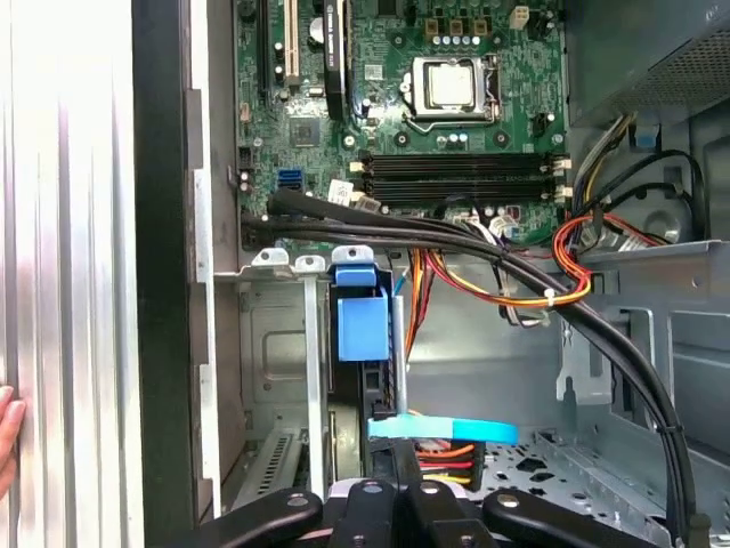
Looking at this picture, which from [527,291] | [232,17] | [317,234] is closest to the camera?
[317,234]

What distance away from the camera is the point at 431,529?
3.59 inches

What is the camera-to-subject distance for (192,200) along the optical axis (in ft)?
0.57

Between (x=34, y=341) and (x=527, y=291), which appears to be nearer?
(x=527, y=291)

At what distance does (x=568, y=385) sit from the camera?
0.974 ft

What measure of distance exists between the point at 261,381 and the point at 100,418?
12.4 cm

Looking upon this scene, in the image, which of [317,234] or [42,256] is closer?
[317,234]

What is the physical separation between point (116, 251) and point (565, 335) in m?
0.33

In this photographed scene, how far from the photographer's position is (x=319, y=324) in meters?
0.20

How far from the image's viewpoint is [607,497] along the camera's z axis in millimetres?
244

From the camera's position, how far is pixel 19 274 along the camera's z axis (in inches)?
13.12

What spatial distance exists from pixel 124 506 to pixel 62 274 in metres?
0.18

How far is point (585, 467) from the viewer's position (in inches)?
11.43

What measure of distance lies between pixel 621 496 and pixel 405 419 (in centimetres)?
14.3

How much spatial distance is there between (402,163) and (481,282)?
0.363ft

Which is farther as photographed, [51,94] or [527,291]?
[51,94]

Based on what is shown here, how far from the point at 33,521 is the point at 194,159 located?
32.9 centimetres

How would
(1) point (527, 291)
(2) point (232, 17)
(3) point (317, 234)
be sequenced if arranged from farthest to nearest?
(2) point (232, 17), (1) point (527, 291), (3) point (317, 234)

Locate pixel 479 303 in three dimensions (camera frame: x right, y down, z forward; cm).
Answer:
(8.9, 1.8, 35.3)

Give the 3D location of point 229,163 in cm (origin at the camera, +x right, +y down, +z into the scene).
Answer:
(-9.3, -8.0, 30.9)

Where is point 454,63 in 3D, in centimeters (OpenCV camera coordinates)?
(6.6, -16.1, 33.3)

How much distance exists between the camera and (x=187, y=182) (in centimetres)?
17.3

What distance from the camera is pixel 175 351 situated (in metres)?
0.17
